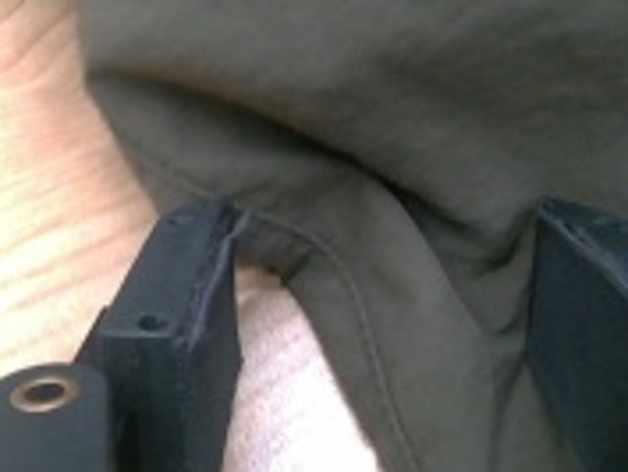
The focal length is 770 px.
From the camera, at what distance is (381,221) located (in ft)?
0.323

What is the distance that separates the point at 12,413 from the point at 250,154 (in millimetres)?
48

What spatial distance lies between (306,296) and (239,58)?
0.102 ft

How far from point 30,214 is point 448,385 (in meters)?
0.070

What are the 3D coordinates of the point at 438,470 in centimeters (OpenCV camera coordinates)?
(1.4, 2.6, 8.6)

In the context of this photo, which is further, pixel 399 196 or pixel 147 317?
pixel 399 196

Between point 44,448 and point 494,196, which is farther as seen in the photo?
point 494,196

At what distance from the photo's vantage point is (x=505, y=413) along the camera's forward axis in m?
0.090

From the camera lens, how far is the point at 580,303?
8.4 centimetres

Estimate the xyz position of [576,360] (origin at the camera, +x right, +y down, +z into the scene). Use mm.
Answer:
(29, 13, 84)

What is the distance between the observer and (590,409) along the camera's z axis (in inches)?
3.19

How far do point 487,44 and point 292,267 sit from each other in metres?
0.036

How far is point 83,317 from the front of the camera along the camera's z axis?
0.112 m

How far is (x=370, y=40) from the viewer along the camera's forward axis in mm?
90

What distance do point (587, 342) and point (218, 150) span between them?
0.172 feet

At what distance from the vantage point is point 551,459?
0.087 metres

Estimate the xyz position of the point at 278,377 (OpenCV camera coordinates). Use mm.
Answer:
(-4, 17, 93)

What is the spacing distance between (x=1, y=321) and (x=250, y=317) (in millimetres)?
40

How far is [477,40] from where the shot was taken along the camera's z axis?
0.089m

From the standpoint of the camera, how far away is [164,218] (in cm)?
9.6

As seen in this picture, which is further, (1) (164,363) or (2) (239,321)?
(2) (239,321)
